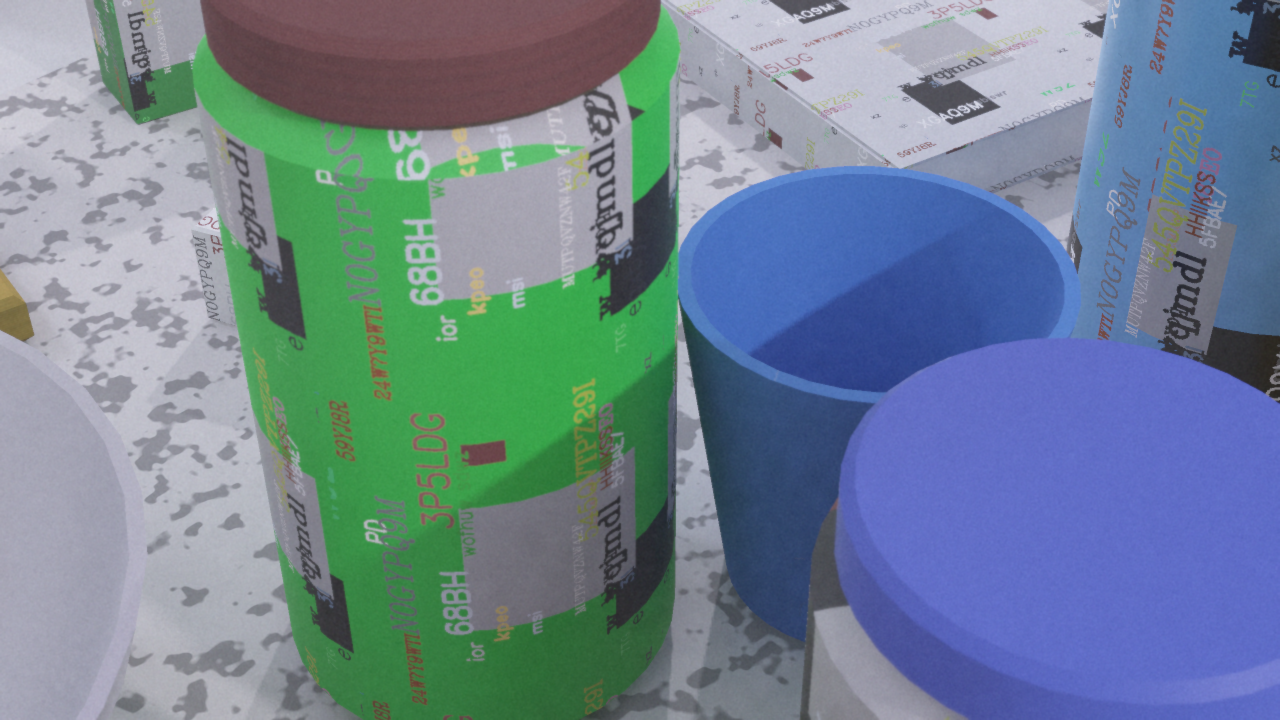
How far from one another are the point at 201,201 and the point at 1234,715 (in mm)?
347

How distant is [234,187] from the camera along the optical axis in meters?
0.284

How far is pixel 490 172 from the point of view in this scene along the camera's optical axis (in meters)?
0.267

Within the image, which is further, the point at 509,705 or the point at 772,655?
the point at 772,655

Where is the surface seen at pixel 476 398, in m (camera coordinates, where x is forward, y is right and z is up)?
(0.292, -0.026, -0.006)

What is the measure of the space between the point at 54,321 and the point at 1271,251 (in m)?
0.290

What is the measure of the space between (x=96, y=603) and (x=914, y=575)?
16.1cm

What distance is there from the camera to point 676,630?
0.375m

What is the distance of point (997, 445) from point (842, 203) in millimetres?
125

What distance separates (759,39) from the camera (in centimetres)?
52.9

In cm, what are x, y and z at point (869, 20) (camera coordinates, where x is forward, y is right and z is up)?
(53.8, 6.8, 10.0)

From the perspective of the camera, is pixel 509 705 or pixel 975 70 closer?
pixel 509 705

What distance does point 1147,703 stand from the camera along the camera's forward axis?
223 millimetres

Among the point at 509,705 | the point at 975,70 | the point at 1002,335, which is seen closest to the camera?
the point at 509,705

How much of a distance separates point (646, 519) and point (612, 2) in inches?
4.13

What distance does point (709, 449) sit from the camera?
359 mm

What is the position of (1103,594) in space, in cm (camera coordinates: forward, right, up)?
(23.5, 6.0, -3.0)

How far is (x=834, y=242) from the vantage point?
0.379 metres

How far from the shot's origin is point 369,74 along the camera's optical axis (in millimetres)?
259

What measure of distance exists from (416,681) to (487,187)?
0.109 metres

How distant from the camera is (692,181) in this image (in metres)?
0.507

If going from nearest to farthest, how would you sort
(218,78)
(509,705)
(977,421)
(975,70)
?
(977,421), (218,78), (509,705), (975,70)
